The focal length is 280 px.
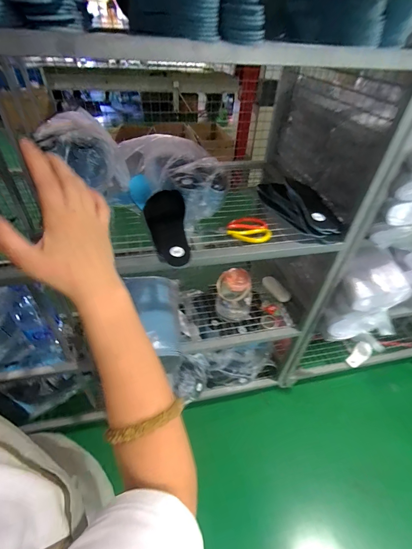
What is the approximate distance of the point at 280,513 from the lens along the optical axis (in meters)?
1.132

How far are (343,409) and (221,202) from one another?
1.174 m

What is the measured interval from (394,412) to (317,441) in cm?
42.2

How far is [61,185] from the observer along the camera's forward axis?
0.255 meters

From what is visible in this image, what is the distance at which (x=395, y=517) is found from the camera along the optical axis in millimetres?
1111

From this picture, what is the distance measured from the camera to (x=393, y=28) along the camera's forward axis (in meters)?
0.418

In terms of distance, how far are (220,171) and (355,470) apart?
4.403ft

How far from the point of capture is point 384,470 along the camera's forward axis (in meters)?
1.208

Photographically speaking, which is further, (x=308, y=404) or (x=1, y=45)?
(x=308, y=404)

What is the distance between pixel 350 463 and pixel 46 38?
1632 mm

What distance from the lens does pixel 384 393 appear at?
135.2cm

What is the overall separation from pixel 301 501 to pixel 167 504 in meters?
1.286

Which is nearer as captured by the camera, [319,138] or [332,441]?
[319,138]

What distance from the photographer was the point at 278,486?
1175mm

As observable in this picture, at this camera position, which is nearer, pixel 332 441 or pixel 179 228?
pixel 179 228

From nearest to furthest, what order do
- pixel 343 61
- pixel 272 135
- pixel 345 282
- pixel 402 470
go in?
pixel 343 61 → pixel 345 282 → pixel 272 135 → pixel 402 470

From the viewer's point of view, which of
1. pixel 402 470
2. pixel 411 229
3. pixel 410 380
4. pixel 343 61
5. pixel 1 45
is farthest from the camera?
pixel 410 380

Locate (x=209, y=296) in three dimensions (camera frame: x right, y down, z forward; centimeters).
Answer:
(1.2, 8.0, 102.5)

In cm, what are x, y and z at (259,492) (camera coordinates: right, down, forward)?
(22.9, 93.3, 117.5)

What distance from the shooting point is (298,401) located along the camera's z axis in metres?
1.288

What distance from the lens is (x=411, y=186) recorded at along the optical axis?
58.6 centimetres

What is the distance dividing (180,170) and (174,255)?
28.1 centimetres

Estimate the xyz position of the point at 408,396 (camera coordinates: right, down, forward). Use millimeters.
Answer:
(1002, 601, 1360)
